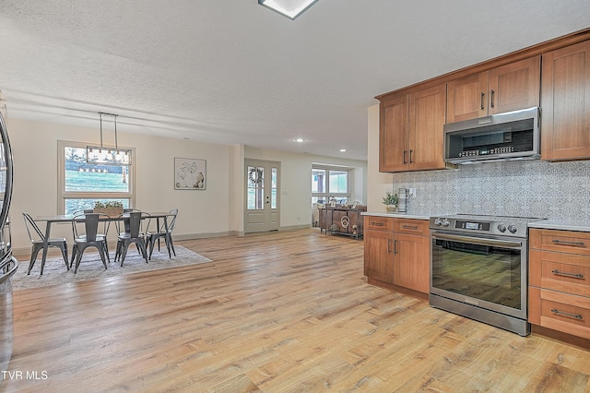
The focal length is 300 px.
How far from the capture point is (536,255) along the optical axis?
237cm

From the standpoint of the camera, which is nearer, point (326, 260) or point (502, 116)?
point (502, 116)

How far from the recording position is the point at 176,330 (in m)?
2.49

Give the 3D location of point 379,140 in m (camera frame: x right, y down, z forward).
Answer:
(1.12, -0.74, 3.94)

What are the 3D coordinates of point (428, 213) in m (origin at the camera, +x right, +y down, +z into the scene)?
(1.61, 0.21, 3.57)

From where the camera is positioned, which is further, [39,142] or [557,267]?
[39,142]

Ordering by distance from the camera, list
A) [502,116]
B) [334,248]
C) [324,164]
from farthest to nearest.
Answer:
[324,164] > [334,248] > [502,116]

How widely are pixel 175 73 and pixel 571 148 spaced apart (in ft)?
12.5

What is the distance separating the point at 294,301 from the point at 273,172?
20.6 feet

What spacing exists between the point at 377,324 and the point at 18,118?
686cm

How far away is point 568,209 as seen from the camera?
2662 millimetres

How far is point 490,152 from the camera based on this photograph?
2873 millimetres

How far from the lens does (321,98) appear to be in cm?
408

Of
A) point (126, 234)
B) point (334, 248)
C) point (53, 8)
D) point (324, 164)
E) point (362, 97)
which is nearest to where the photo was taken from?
point (53, 8)

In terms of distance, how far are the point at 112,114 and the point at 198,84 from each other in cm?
239

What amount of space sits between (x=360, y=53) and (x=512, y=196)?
2.08 meters

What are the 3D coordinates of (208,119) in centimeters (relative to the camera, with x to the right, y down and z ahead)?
(-154, -137, 529)

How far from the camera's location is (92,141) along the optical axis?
6.21 meters

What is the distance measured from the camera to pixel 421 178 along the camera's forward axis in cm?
377

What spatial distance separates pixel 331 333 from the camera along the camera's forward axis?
2449 millimetres

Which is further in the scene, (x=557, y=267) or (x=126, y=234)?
(x=126, y=234)

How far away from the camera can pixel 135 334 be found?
241 cm

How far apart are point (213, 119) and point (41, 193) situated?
12.2 feet
